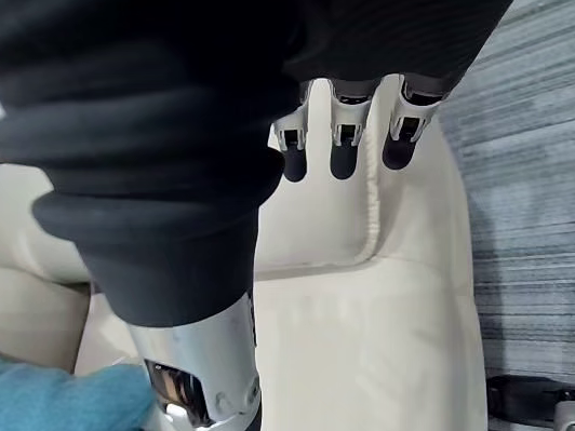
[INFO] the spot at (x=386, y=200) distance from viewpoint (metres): 0.310
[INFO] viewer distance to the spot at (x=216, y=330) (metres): 0.064
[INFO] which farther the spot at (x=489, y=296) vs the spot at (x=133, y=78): spot at (x=489, y=296)
